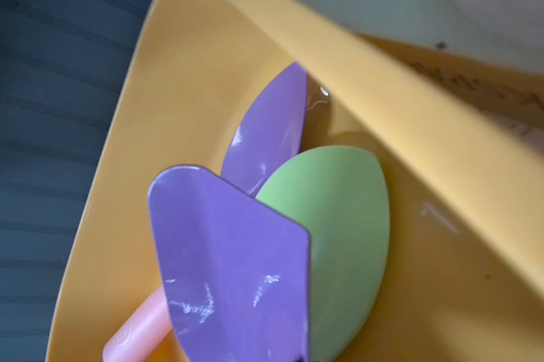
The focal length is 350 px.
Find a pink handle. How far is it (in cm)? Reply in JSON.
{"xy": [145, 329], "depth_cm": 20.7}
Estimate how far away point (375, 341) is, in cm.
11.7
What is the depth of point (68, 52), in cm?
45.0
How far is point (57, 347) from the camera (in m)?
0.212
